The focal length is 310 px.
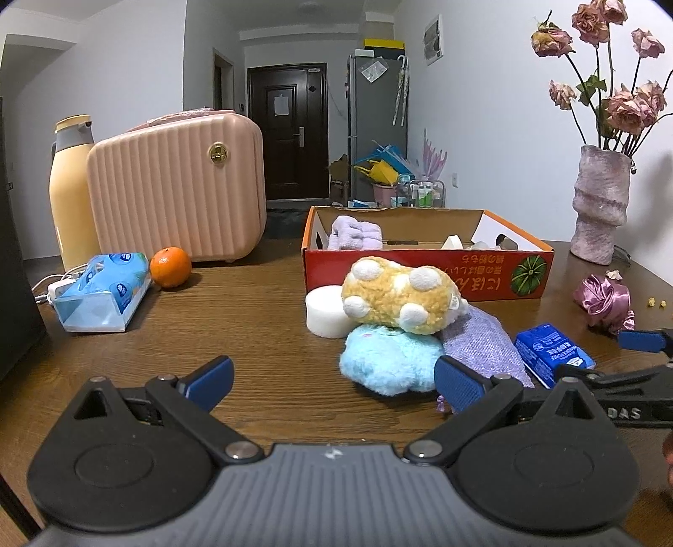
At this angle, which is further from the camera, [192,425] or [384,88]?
[384,88]

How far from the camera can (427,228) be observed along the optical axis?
22.06 inches

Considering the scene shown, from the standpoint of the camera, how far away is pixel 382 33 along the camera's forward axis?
2.80 m

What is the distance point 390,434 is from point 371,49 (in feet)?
10.98

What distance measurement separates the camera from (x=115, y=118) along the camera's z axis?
2068 mm

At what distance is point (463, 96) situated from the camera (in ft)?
4.90

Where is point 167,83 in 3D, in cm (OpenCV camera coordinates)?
(-143.2, -168.5, 201.3)

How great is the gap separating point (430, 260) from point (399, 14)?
3.52 m

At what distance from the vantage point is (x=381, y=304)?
0.25 metres

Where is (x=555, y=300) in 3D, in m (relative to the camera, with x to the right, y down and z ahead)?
(0.313, 0.027, 0.369)

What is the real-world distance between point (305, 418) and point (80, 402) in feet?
0.58

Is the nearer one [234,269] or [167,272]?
[167,272]

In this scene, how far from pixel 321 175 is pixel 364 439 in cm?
474.5

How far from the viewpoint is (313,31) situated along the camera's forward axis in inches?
134.28

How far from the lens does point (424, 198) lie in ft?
6.15

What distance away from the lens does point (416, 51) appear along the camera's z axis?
7.021 ft

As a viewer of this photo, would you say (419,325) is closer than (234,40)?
Yes

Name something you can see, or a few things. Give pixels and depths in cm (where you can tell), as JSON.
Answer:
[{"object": "yellow plush", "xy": [400, 295], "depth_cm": 23.6}, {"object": "white foam puck", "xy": [326, 309], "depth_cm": 30.6}, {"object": "yellow bottle", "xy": [70, 194]}, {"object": "lilac fluffy cloth", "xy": [356, 232], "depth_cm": 35.9}, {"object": "light blue plush", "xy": [387, 362], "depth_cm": 22.0}, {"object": "blue tissue pack", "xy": [103, 290], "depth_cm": 28.7}]
